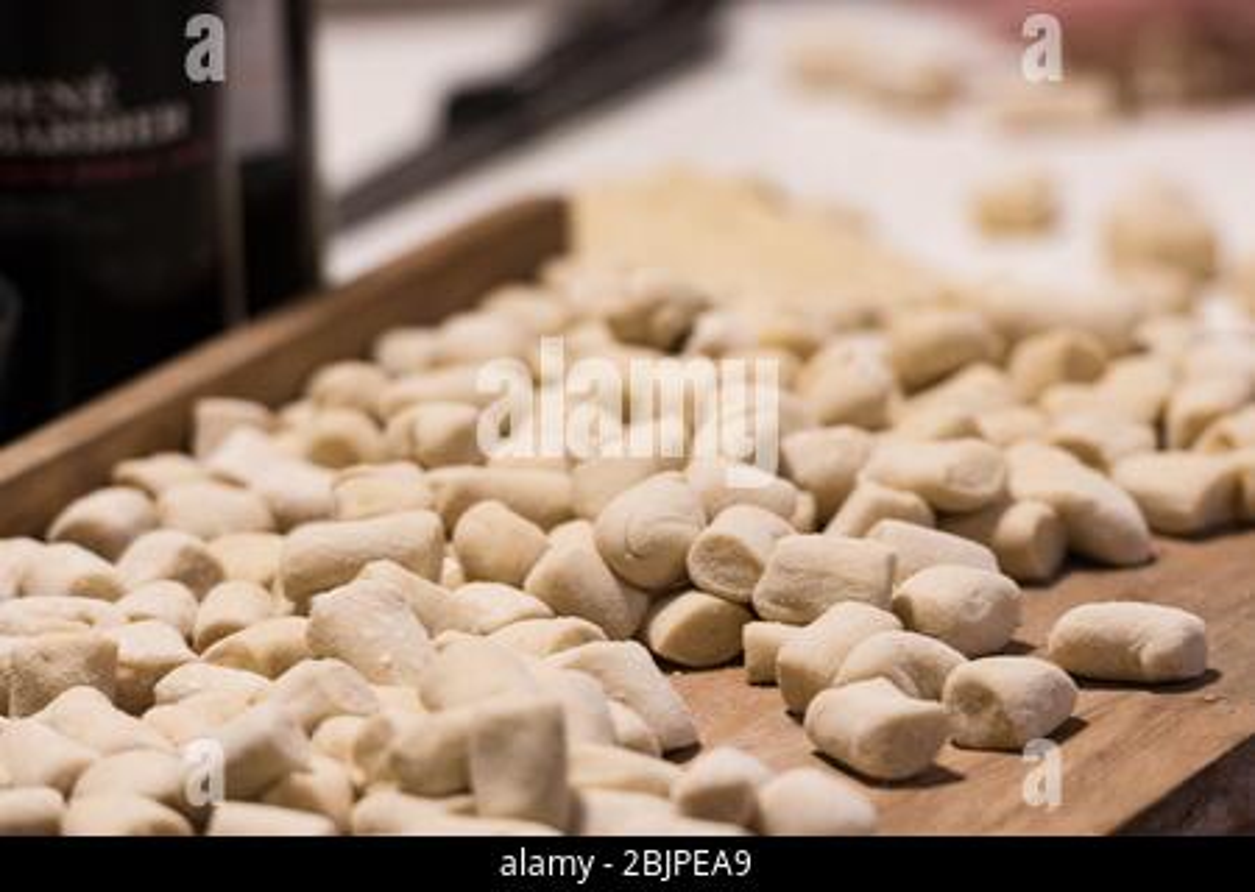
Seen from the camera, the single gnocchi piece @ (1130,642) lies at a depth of 58.4 cm.
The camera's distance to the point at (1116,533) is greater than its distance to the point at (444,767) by 10.7 cm.
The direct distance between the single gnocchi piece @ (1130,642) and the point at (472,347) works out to 17.3 cm.
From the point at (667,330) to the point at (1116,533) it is 10.9 cm.
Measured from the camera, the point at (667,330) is 70.0 cm away.
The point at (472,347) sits 70.7 cm from the camera.
